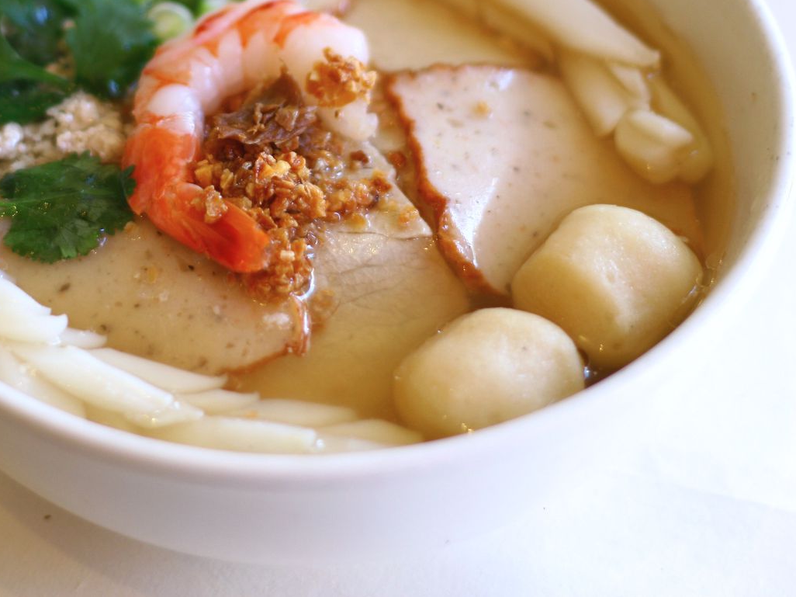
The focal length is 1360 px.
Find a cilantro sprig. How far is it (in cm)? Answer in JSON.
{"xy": [24, 199], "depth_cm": 24.6}
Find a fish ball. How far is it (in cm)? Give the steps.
Position in the image: (610, 281)
Edges: (513, 281), (697, 282)
Span in pixels = √((697 − 513)² + (282 − 281)²) = 184 px
Physical span ≈ 3.1 cm
Depth = focal length × physical span / span in pixels = 1360 × 3.1 / 184 = 22.9 cm
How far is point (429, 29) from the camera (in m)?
0.29
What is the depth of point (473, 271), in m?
0.24
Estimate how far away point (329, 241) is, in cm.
24.0
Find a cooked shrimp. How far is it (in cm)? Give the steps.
Position in the image: (202, 91)
Edges: (159, 227), (292, 1)
Span in pixels = √((292 − 159)² + (227 − 1)²) = 262 px
Physical span ≈ 4.9 cm
Depth = focal length × physical span / span in pixels = 1360 × 4.9 / 262 = 25.4 cm
